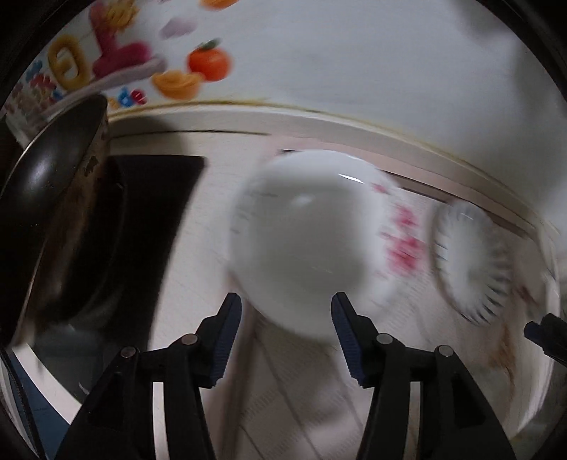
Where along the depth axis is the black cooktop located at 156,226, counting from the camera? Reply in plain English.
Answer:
It's roughly 24.7 cm from the lens.
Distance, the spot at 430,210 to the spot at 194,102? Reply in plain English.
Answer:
I get 41.8 cm.
